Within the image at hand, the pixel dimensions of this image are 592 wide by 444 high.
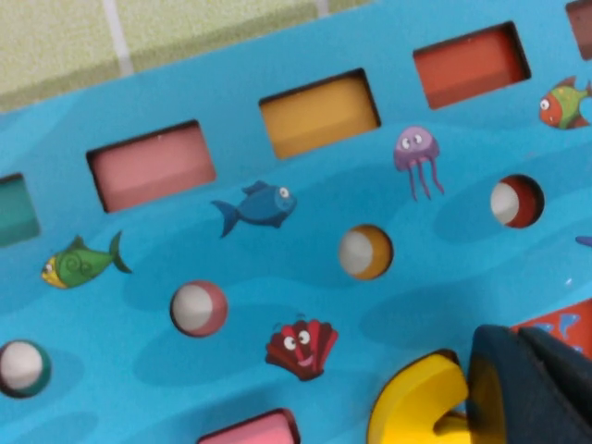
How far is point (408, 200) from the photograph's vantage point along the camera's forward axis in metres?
0.125

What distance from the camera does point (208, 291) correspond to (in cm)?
12.3

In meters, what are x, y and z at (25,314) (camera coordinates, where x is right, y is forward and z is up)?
(-0.056, 0.117, -0.018)

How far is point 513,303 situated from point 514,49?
5.9 cm

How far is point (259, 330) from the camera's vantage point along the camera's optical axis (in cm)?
12.1

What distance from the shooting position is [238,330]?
0.395 feet

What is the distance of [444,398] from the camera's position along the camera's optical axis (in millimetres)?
119

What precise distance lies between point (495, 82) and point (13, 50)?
0.110m

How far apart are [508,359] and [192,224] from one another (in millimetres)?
67

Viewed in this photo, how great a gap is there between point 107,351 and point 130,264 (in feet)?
0.061

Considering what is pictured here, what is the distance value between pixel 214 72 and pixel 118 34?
1.04 inches

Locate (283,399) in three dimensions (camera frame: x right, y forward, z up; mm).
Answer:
(-3, 121, -37)

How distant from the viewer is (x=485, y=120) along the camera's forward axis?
127mm

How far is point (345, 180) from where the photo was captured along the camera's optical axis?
124 millimetres

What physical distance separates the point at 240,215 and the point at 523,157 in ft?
0.213

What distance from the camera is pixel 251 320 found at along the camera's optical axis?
0.396 feet

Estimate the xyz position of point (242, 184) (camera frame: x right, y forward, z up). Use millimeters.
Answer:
(-12, 122, 9)

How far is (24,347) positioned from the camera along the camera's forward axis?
0.385 ft
